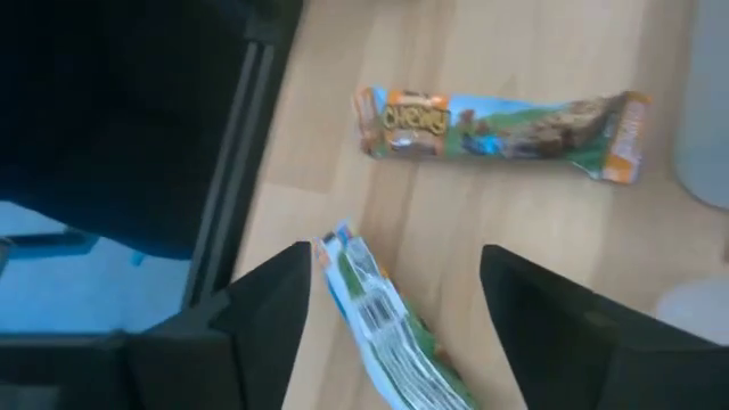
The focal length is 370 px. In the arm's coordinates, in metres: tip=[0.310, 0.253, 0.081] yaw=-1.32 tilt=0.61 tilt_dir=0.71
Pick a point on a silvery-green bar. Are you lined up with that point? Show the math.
Silvery-green bar: at (382, 325)
Going straight down, the gripper lands at: (435, 269)
Gap right in the image ≈ -0.024 m
Gap up in the image ≈ -0.026 m
Image right, in the arm's axes = (cos(yaw), sin(yaw)) = (cos(-1.32), sin(-1.32)) = (0.248, -0.969)
Image up, in the arm's axes = (-sin(yaw), cos(yaw)) = (0.969, 0.248)
Move = gap right × image right + gap up × image up = -0.024 × (0.248, -0.969) + (-0.026) × (0.969, 0.248) = (-0.031, 0.017) m
New position = tip + move = (0.310, 0.253) + (-0.031, 0.017) = (0.279, 0.270) m
Distance to move = √((-0.031)² + 0.017²) = 0.035 m
Lined up (within 0.02 m)? 0.035 ≥ 0.02, so no
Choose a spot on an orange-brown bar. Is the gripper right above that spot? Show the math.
Orange-brown bar: at (500, 125)
Going straight down, the gripper lands at: (435, 269)
Gap right in the image ≈ 0.034 m
Gap up in the image ≈ 0.064 m
Image right, in the arm's axes = (cos(yaw), sin(yaw)) = (cos(-1.32), sin(-1.32)) = (0.248, -0.969)
Image up, in the arm's axes = (-sin(yaw), cos(yaw)) = (0.969, 0.248)
Move = gap right × image right + gap up × image up = 0.034 × (0.248, -0.969) + 0.064 × (0.969, 0.248) = (0.070, -0.017) m
New position = tip + move = (0.310, 0.253) + (0.070, -0.017) = (0.380, 0.236) m
Distance to move = √(0.070² + (-0.017)²) = 0.072 m
Lined up (within 0.02 m)? 0.072 ≥ 0.02, so no
